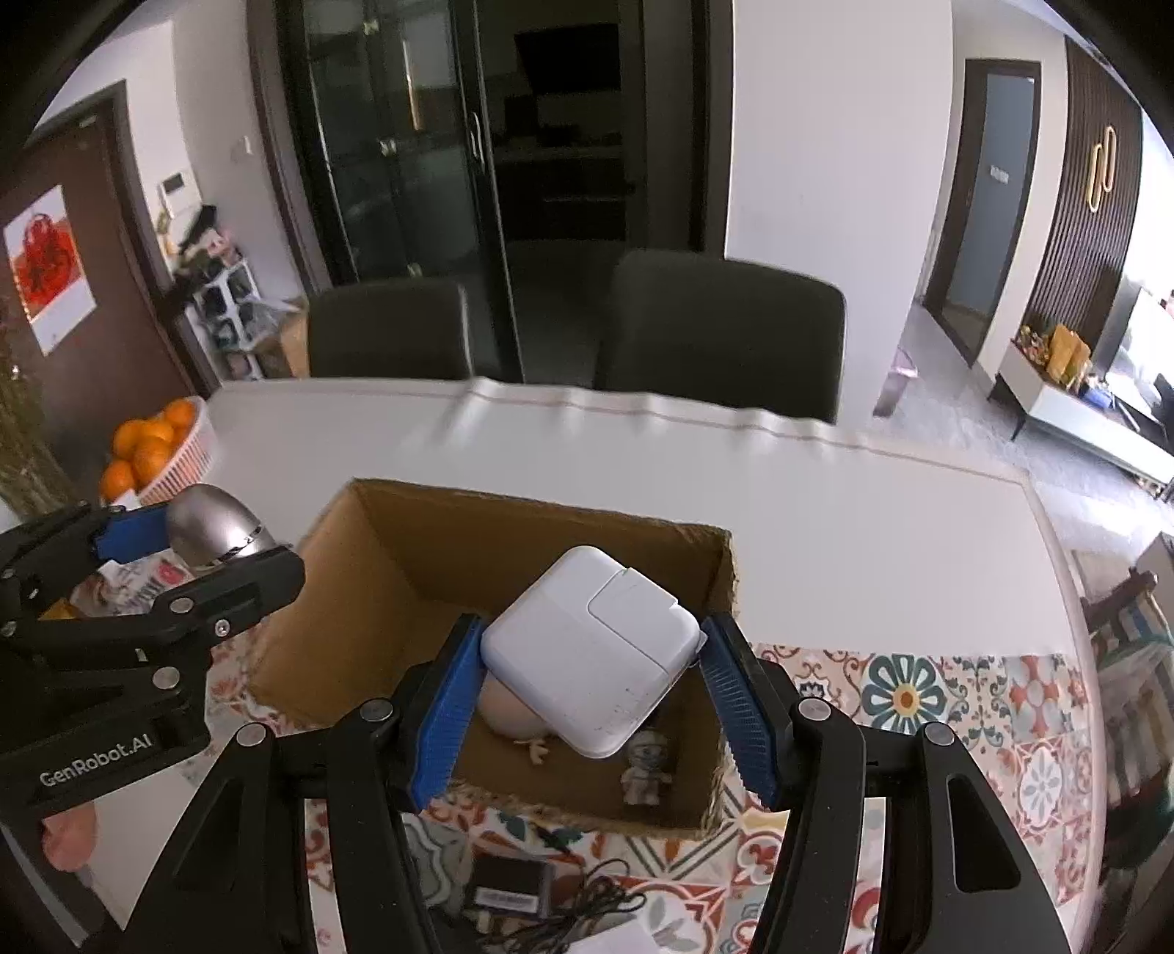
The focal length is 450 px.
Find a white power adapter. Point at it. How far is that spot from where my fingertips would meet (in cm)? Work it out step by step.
Where the fingertips would meet: pixel (597, 630), depth ~ 12.9 cm
White power adapter: pixel (591, 650), depth ~ 10.3 cm
Ahead = object depth - fingertip depth = 10.3 - 12.9 = -2.6 cm
Right of the fingertips ~ -0.1 cm
Down from the fingertips ~ -0.2 cm
Distance = sqrt(ahead**2 + right**2 + down**2) = sqrt((-2.6)**2 + (-0.1)**2 + (-0.2)**2) = 2.6 cm
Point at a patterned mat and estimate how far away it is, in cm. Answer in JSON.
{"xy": [954, 705], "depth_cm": 27.0}
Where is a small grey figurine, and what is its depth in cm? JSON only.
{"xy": [646, 767], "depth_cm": 25.4}
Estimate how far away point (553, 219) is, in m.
2.790
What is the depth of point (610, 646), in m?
0.103
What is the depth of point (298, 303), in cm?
147.7
